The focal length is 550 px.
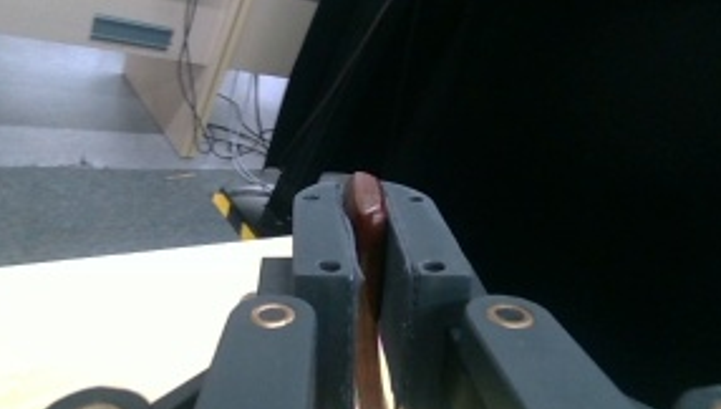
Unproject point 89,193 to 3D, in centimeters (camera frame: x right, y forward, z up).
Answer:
(-70.2, 135.0, 2.9)

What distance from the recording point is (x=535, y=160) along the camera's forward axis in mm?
1273

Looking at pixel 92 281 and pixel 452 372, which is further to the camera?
pixel 92 281

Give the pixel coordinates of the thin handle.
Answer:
(369, 276)

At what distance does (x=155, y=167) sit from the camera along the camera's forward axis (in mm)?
1578

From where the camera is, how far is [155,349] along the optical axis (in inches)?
13.86

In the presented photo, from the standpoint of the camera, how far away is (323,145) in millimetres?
1556

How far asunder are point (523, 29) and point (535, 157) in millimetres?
296

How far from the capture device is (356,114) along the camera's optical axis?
156.1cm

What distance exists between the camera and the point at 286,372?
0.198 ft

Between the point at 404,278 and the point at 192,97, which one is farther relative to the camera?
the point at 192,97

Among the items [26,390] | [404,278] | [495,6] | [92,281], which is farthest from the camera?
[495,6]

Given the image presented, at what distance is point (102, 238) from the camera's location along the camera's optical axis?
4.075ft

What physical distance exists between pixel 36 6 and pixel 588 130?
4.085ft

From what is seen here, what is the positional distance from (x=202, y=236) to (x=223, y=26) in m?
0.591

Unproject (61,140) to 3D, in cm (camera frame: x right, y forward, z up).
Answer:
(-84.9, 146.9, 18.3)

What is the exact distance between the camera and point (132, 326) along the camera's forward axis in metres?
0.358

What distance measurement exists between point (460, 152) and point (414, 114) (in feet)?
0.609
